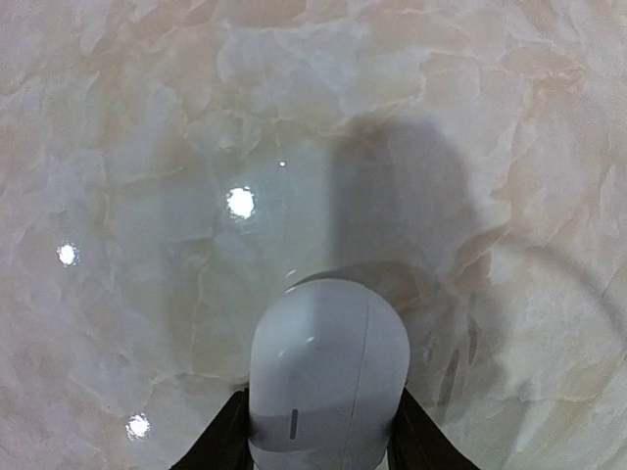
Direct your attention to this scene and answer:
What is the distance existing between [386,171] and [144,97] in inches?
2.98

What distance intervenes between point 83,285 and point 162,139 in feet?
0.18

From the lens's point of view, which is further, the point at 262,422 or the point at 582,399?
the point at 582,399

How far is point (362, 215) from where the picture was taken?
9.0cm

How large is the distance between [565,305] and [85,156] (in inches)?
6.70

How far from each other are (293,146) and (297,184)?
0.01 m

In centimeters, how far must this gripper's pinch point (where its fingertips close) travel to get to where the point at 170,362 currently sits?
4.8

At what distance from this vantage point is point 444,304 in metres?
0.09

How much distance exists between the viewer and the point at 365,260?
0.09 metres

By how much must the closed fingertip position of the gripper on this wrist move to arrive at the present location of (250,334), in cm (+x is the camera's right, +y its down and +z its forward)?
(-2.0, -2.3, 0.0)

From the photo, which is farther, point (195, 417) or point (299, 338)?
point (195, 417)

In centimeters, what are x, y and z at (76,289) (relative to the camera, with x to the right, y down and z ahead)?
(-8.0, 1.9, 9.2)

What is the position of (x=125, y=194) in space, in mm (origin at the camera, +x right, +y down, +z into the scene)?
(-57, -12, 90)

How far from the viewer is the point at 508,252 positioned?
0.300 feet

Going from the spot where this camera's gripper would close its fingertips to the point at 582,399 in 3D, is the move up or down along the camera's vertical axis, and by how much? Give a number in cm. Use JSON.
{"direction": "down", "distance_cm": 1.7}

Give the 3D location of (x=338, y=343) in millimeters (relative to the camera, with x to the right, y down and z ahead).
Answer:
(5, 24, 72)

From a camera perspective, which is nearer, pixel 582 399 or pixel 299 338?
pixel 299 338

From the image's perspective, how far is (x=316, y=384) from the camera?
0.236ft

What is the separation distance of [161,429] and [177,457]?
0.01 meters

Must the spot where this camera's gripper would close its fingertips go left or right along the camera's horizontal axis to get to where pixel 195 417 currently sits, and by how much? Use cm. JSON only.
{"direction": "left", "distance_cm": 4.1}

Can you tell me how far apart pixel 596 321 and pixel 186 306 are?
147mm

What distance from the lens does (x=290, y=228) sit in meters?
0.09

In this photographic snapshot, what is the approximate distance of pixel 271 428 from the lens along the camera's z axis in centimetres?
7.5

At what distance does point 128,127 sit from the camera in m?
0.09

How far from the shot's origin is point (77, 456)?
9.9 centimetres
